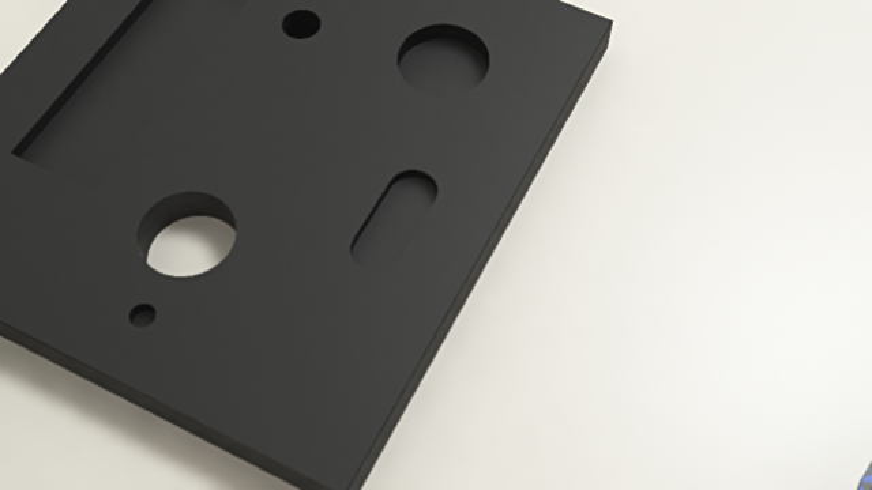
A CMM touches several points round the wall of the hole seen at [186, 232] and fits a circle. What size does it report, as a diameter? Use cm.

~3 cm

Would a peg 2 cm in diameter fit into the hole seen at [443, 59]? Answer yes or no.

Yes

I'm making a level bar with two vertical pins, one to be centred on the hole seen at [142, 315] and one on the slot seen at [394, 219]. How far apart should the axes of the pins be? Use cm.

~8 cm

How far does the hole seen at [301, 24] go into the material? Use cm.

~1 cm

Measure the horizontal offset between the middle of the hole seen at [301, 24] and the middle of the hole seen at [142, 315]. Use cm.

~12 cm

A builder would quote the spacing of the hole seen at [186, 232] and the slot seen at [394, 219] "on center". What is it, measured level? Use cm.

~6 cm

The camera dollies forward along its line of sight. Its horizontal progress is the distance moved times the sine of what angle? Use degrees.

~30°

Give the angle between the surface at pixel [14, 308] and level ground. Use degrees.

~0°

